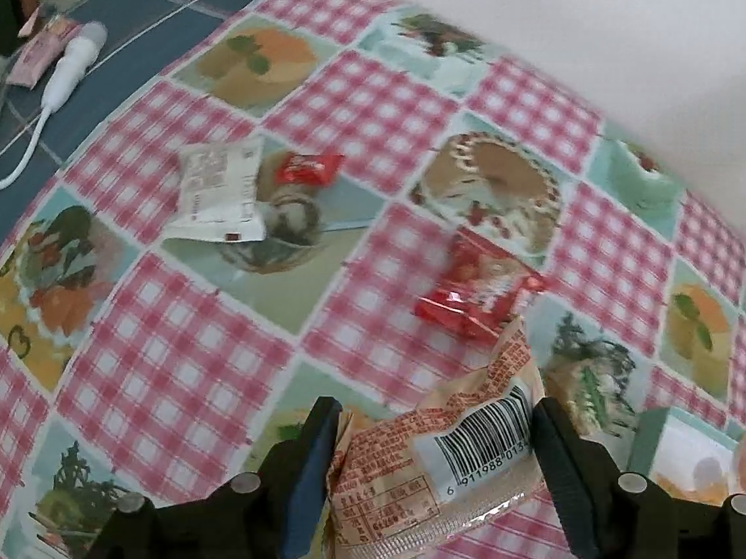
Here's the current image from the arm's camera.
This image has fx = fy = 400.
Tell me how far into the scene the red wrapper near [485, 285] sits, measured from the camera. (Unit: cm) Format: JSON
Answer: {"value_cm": 23.0}
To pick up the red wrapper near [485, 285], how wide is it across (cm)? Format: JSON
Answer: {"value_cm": 5.1}
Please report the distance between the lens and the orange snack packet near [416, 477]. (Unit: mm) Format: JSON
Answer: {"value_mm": 97}
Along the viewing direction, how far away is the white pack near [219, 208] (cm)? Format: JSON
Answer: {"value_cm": 21.9}
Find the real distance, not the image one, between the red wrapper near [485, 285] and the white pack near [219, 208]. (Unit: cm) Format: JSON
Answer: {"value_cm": 17.0}
